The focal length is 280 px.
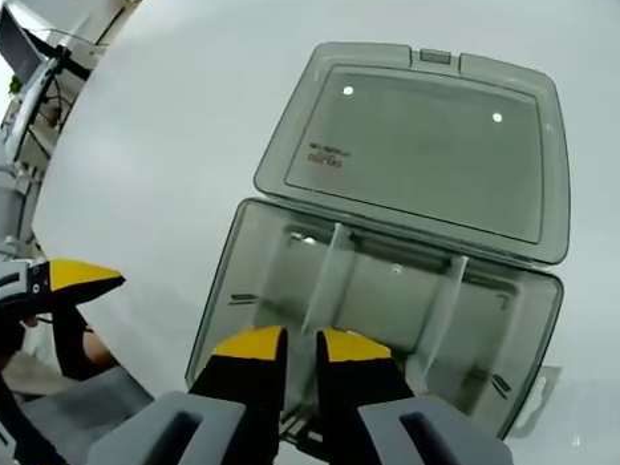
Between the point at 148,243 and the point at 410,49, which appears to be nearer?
the point at 410,49

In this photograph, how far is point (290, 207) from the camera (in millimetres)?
137

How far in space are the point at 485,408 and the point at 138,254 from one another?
29.8 cm

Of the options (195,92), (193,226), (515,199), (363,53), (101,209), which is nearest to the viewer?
(515,199)

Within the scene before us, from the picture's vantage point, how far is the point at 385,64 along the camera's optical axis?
151mm

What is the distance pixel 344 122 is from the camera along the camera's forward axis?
0.15 metres

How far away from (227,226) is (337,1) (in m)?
0.24

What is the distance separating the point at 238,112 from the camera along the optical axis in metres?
0.22

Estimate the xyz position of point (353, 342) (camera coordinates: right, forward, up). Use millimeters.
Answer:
(17, 102, -43)

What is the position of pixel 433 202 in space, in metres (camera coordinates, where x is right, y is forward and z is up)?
(0.060, 0.126, 0.013)

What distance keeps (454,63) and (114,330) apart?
373 mm

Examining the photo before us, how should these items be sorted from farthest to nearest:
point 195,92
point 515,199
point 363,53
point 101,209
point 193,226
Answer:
point 101,209, point 195,92, point 193,226, point 363,53, point 515,199

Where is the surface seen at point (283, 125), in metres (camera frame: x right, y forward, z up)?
(-0.016, 0.156, 0.062)

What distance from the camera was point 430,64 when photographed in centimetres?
13.9

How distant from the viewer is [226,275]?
0.14 m

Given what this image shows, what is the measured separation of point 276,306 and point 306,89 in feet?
0.46

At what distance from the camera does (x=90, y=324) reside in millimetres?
250

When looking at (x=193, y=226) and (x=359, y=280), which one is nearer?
(x=359, y=280)

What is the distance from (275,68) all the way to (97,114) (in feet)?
1.18

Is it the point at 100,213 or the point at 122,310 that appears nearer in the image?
the point at 122,310

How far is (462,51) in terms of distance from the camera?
0.16 m

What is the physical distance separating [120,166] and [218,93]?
157 millimetres

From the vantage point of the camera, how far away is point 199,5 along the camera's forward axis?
1.001 ft
